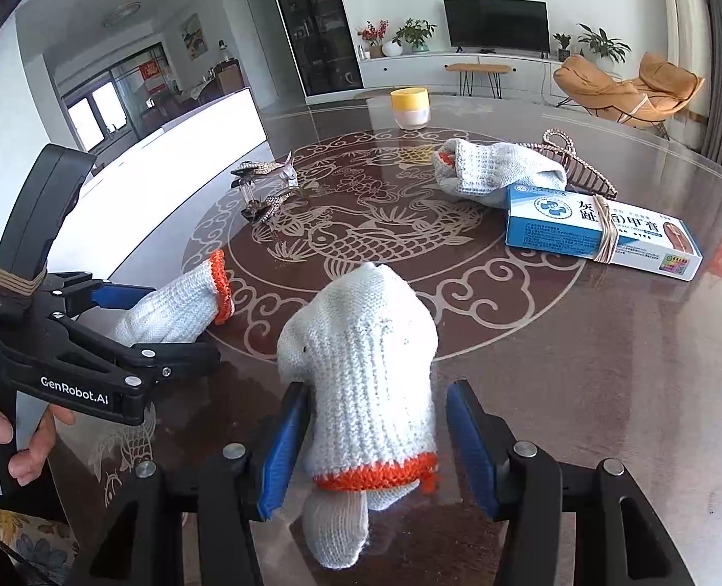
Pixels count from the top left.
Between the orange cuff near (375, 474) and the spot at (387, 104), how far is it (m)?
Approximately 0.550 m.
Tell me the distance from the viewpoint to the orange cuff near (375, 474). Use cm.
Approximately 7.6 cm.
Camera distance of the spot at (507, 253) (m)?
Approximately 0.174 m.
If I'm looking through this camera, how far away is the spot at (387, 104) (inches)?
Approximately 18.6 in.
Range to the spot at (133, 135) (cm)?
Approximately 379.8 cm.
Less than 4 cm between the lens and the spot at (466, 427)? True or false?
False.
